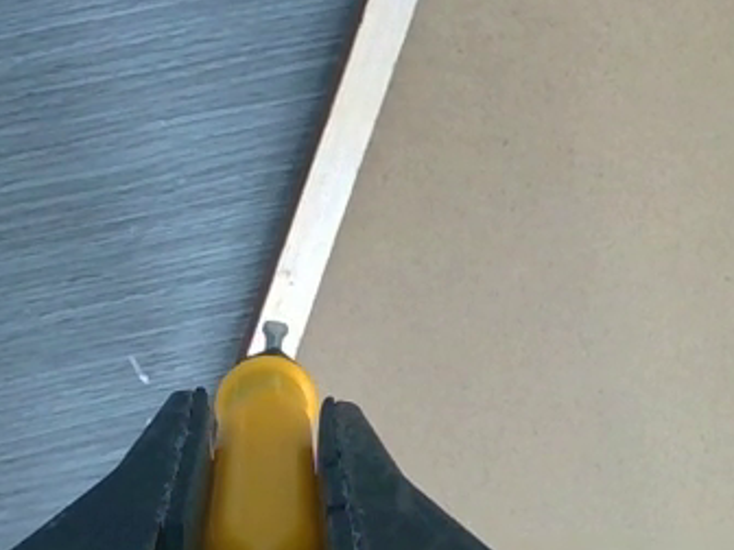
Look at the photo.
**Question:** does point [333, 363] exceed 70 centimetres in distance from the camera
Write 1 for yes and 0 for no.
**Answer:** 0

**Question:** which is nearer, point [68, 97] or the small yellow-orange oblong plastic handle at [265, 505]
Reply in plain English.
**Answer:** That's the small yellow-orange oblong plastic handle at [265, 505].

**Question:** Check whether the distance from the camera to point [333, 509] exceeds 6 centimetres. Write 1 for yes and 0 for no.
**Answer:** 1

